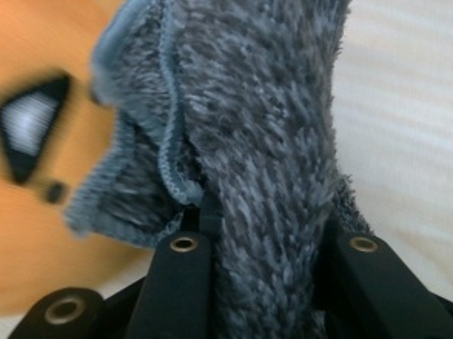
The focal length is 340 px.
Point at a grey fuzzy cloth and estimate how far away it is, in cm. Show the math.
Location: (213, 57)
Edges: (96, 168), (338, 168)
Size in pixels = 338 - 96 = 242 px
Actual size ≈ 6.0 cm
Depth = focal length × actual size / size in pixels = 340 × 6.0 / 242 = 8.4 cm
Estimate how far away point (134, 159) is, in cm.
8.9
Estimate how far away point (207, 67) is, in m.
0.079
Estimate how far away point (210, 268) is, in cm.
6.7
